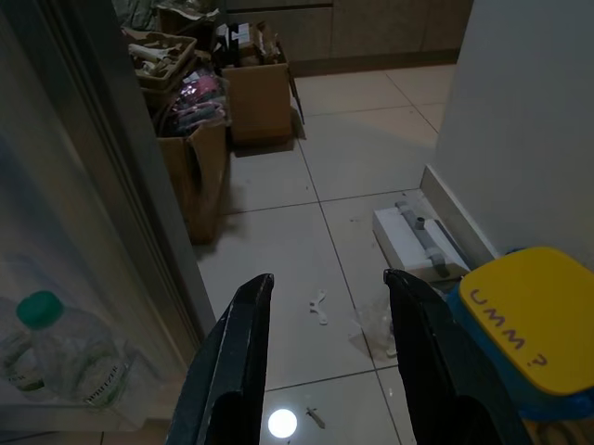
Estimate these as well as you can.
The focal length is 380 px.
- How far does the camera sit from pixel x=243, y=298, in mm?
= 91
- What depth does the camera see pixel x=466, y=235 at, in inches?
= 40.1
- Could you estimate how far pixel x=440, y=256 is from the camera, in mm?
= 908
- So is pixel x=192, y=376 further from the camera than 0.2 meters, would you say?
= nope
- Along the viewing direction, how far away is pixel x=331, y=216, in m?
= 1.159
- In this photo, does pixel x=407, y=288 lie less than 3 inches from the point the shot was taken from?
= nope
